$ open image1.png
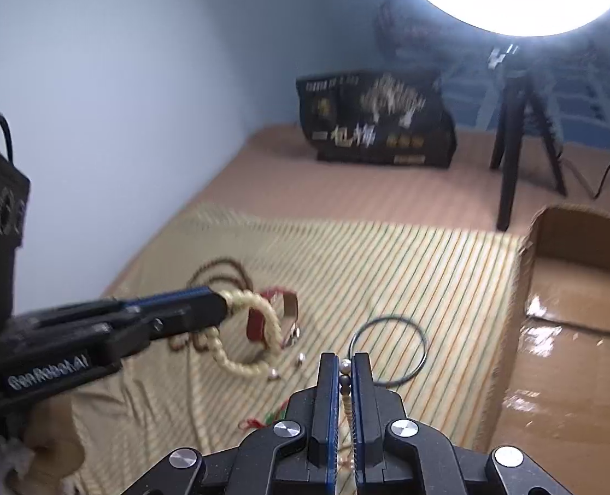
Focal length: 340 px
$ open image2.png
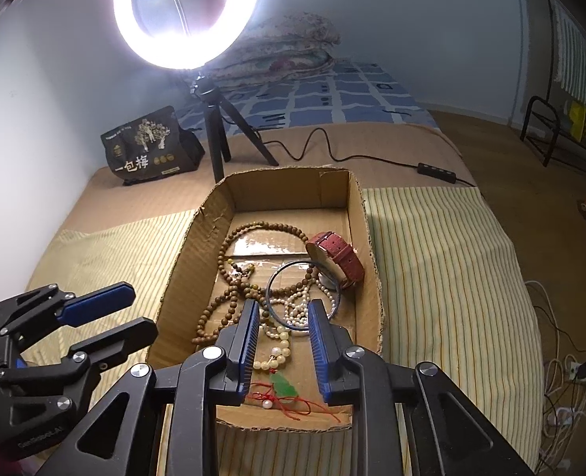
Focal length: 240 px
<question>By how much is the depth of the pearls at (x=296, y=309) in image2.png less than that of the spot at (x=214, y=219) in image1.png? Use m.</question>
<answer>0.306 m</answer>
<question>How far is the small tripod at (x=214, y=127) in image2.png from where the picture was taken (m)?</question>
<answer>approx. 0.325 m</answer>
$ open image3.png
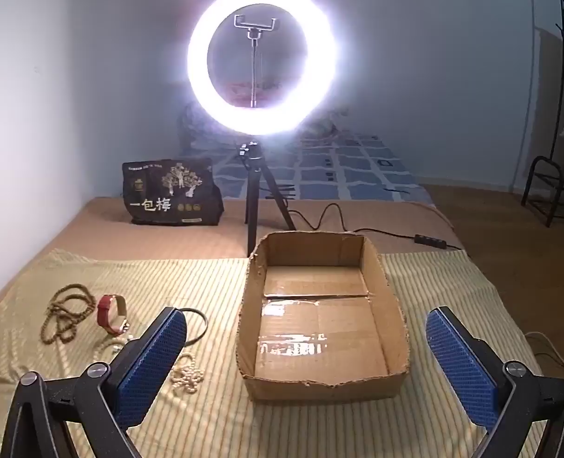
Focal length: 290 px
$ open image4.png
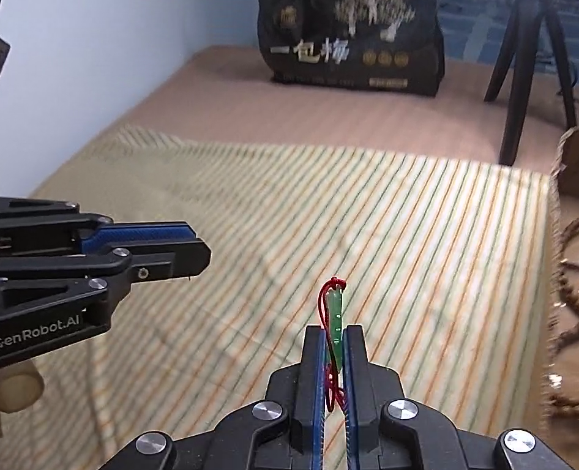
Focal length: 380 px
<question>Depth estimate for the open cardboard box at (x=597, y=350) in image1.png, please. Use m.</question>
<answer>approx. 0.185 m</answer>
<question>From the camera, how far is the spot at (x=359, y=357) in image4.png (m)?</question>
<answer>approx. 0.100 m</answer>
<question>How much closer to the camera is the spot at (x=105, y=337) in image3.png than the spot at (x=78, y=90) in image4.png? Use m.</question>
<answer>0.136 m</answer>
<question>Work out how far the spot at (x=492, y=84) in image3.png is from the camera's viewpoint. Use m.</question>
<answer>approx. 1.306 m</answer>
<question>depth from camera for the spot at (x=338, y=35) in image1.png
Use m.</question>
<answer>approx. 0.867 m</answer>
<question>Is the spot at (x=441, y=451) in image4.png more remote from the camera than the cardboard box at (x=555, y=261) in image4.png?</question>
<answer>nope</answer>
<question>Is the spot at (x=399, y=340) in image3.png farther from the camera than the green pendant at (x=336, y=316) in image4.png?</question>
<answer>yep</answer>
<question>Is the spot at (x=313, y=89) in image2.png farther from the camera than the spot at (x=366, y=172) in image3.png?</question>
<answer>nope</answer>
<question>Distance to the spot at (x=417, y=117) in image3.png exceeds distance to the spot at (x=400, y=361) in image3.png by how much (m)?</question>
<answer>approx. 1.275 m</answer>
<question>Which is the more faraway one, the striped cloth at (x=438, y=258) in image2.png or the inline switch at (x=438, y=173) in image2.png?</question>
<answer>the inline switch</answer>
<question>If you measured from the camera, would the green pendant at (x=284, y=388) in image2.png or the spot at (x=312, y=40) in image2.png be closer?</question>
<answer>the green pendant at (x=284, y=388) in image2.png</answer>
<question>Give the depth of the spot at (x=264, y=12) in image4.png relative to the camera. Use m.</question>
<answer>approx. 0.433 m</answer>
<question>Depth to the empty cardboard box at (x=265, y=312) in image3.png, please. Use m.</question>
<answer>approx. 0.379 m</answer>
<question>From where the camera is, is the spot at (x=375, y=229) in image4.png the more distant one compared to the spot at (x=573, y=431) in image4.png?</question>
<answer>yep</answer>
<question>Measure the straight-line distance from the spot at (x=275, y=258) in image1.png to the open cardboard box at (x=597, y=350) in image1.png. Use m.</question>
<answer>approx. 0.360 m</answer>
